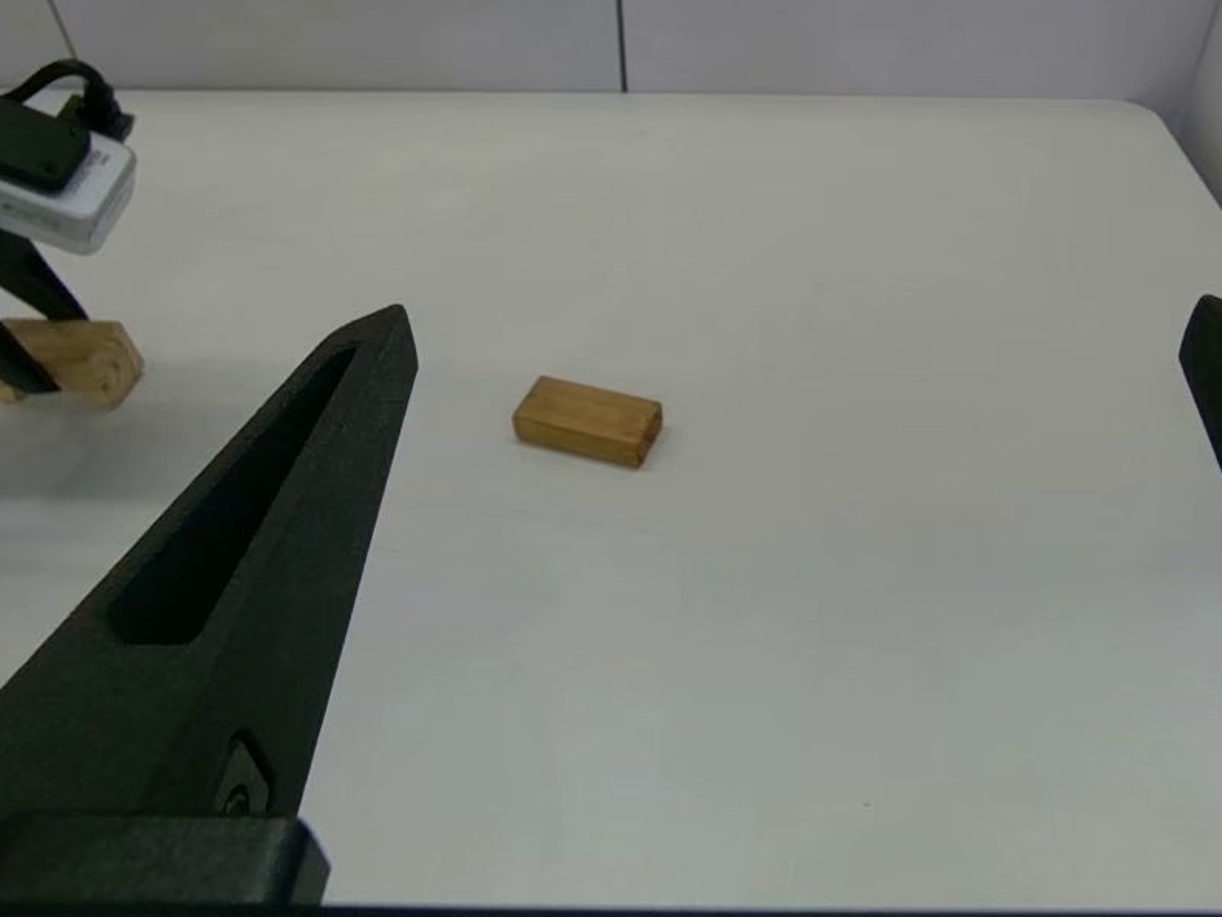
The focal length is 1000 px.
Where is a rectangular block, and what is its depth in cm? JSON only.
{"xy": [587, 421], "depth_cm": 40.5}
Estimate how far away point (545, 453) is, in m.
0.408
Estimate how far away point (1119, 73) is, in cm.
65.7
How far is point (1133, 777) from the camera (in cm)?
29.7
